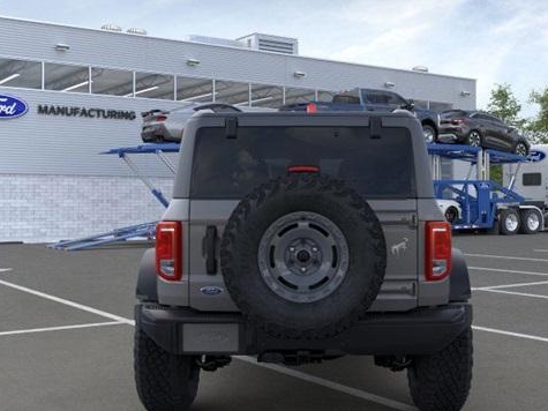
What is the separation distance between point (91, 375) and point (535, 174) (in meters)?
27.8

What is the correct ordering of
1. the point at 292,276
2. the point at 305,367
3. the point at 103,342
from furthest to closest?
the point at 103,342 > the point at 305,367 > the point at 292,276

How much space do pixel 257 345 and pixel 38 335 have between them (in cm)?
435

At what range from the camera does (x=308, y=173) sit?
4311mm

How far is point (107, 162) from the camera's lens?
96.7ft

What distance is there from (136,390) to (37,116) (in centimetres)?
2411

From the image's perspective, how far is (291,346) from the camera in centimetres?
441

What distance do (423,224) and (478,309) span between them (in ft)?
17.3

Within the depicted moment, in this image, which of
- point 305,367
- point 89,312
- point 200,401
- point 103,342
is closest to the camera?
point 200,401

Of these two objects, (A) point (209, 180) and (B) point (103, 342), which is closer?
(A) point (209, 180)

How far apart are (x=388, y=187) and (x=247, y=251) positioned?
1050mm

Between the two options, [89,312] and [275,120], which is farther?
[89,312]

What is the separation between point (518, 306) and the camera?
9761mm

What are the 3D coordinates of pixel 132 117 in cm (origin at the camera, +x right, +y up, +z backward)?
(-545, 339, -2992)

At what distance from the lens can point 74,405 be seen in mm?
5347

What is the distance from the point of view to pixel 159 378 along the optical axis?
4.93 m

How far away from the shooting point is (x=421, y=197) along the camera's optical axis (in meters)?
4.66

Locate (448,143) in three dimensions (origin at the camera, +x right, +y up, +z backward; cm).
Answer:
(620, 220, -2730)

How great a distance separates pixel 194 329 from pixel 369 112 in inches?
69.1

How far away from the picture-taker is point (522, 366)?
20.9 ft

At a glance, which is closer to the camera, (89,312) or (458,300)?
(458,300)

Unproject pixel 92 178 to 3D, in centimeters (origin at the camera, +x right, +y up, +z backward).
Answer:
(-677, 101, -2918)

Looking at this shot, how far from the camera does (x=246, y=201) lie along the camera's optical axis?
14.0 feet
